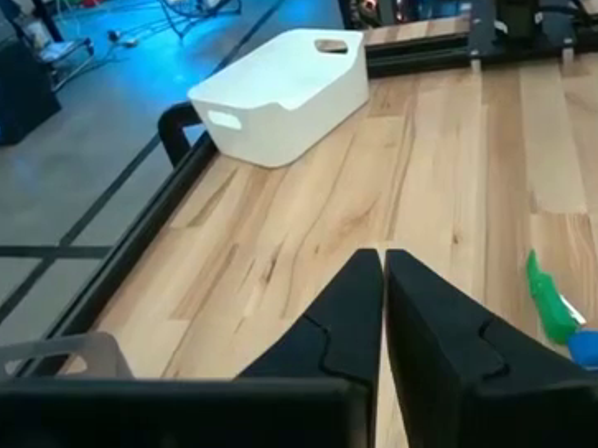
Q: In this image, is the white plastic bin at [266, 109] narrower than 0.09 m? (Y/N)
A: N
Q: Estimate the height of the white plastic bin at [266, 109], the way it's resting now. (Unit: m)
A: 0.077 m
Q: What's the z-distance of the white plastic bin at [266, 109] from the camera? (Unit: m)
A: 0.551 m
